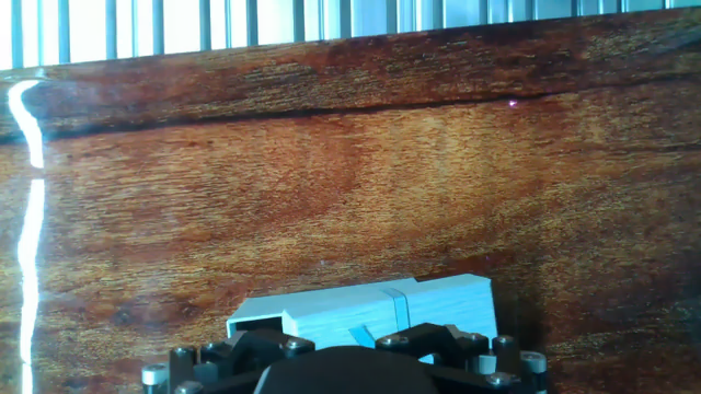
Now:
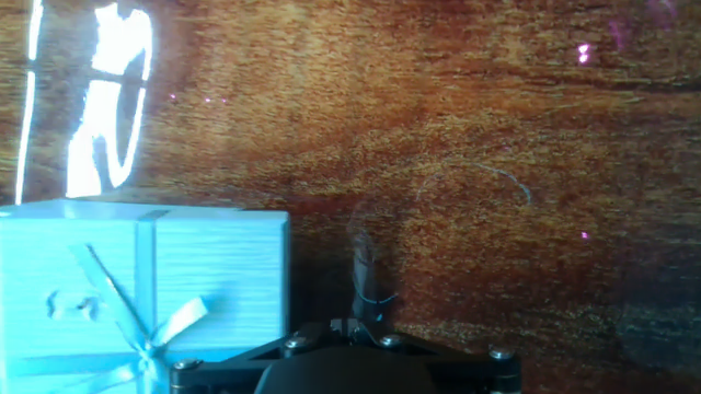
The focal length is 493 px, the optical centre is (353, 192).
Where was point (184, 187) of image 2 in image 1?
[359, 269]
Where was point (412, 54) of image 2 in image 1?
[526, 143]
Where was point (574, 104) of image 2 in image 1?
[641, 165]
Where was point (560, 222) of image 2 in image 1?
[647, 247]
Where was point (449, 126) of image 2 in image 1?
[562, 190]
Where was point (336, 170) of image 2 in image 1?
[482, 235]
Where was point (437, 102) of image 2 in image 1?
[550, 174]
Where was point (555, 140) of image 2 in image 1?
[634, 191]
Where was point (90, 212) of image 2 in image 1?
[331, 301]
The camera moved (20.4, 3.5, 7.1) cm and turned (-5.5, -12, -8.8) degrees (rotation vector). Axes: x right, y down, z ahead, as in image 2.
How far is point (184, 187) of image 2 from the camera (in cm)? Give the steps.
Same point in image 1: (359, 269)
Lens distortion: small
Corrected for the turn = (359, 269) rotated by (5.5, 12, 8.8) degrees = (455, 230)
Shift in x = 455 - 184 = 271 px
Pixels from centre = 455 - 353 = 102 px
Depth = (focal length * move right - pixels from centre * move ahead) / shift = (493 * 20.4 - 102 * 7.1) / 271 = (10057.2 - 724.2) / 271 = 9333 / 271 = 34.4 cm
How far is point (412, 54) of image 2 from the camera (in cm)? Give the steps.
Same point in image 1: (526, 143)
Lens distortion: small
Corrected for the turn = (526, 143) rotated by (5.5, 12, 8.8) degrees = (666, 126)
Shift in x = 666 - 412 = 254 px
Pixels from centre = 666 - 353 = 313 px
Depth = (focal length * move right - pixels from centre * move ahead) / shift = (493 * 20.4 - 313 * 7.1) / 254 = (10057.2 - 2222.3) / 254 = 7834.9 / 254 = 30.8 cm
